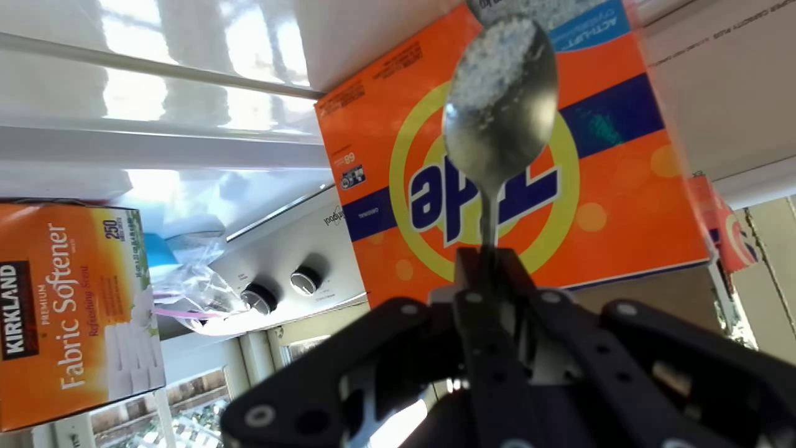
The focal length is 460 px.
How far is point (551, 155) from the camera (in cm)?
25.4
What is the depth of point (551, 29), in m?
0.249
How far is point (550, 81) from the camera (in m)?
0.141
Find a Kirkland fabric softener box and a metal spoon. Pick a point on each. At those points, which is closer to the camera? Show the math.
Kirkland fabric softener box: at (81, 311), depth ~ 40.1 cm
Metal spoon: at (504, 134), depth ~ 14.4 cm
Depths: 14.4 < 40.1
Answer: metal spoon
